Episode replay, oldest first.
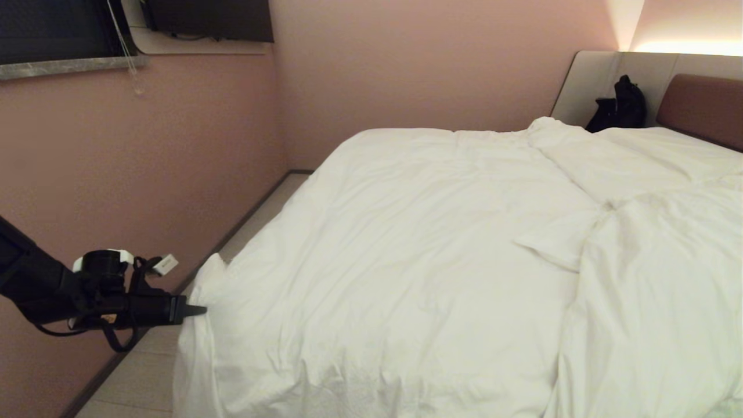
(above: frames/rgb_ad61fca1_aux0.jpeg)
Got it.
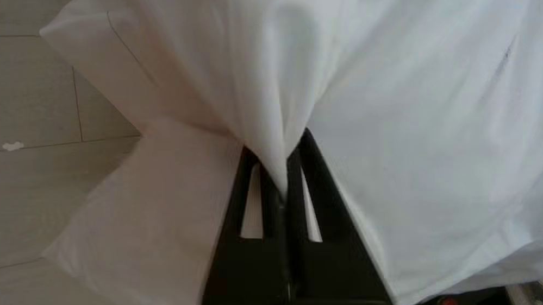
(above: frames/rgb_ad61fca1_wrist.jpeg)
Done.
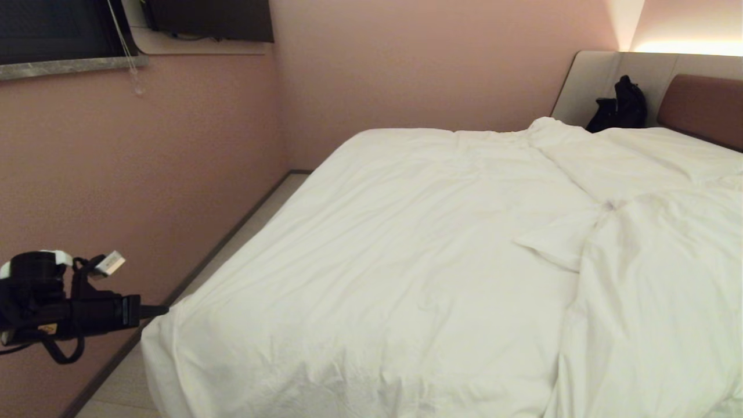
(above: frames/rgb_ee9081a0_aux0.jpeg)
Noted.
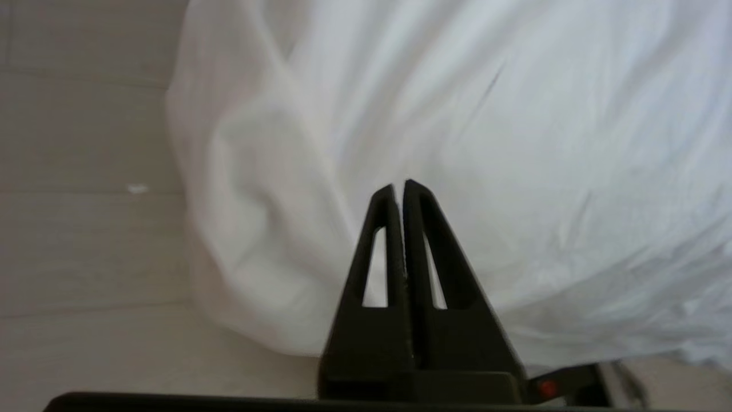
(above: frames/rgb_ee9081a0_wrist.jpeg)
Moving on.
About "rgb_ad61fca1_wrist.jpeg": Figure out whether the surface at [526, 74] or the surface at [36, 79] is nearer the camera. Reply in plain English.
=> Of the surface at [36, 79] and the surface at [526, 74], the camera is closer to the surface at [526, 74].
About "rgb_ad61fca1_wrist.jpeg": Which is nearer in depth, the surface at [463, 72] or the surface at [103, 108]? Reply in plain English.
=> The nearer to the camera, of the surface at [463, 72] and the surface at [103, 108], is the surface at [463, 72].
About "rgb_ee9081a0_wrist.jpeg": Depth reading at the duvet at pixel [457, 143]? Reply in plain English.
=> Along the camera's viewing axis, the duvet at pixel [457, 143] is 19.9 cm out.
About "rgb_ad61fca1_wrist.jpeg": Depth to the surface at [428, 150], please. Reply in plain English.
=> The depth of the surface at [428, 150] is 16.9 cm.
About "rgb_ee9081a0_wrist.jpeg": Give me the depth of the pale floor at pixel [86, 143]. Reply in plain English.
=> The estimated depth of the pale floor at pixel [86, 143] from the camera is 64.7 cm.
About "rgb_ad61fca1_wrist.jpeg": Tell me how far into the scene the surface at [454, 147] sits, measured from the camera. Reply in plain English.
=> From where the picture was taken, the surface at [454, 147] is about 17.4 cm away.
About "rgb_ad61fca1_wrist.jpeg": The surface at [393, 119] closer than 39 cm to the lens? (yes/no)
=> yes
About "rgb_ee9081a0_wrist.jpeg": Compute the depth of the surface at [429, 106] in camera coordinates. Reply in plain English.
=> The surface at [429, 106] lies at roughly 19.0 cm from the camera.
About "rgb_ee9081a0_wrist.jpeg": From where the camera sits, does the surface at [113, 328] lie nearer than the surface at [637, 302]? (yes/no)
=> no
